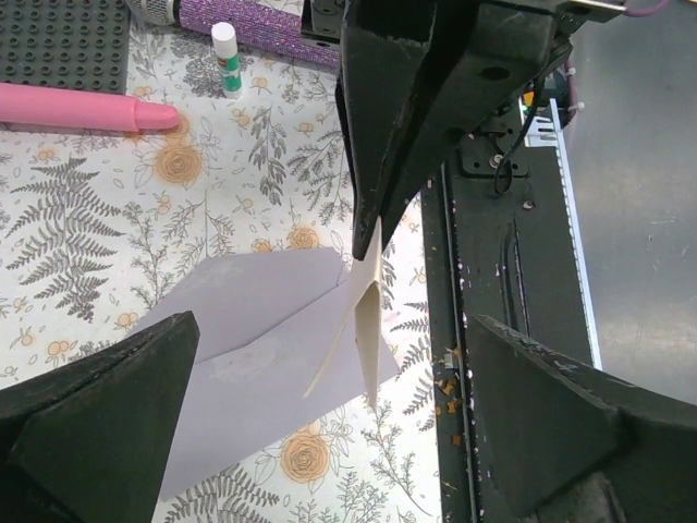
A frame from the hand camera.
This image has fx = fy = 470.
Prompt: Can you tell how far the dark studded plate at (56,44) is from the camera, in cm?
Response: 45.0 centimetres

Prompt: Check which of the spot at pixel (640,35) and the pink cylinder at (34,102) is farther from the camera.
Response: The spot at pixel (640,35)

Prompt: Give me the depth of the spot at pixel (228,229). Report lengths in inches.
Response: 16.9 inches

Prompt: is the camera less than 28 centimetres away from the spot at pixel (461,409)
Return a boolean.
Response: False

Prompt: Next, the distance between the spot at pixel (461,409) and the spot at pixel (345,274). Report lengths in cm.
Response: 15.8 centimetres

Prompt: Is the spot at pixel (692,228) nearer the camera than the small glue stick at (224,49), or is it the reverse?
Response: The small glue stick at (224,49)

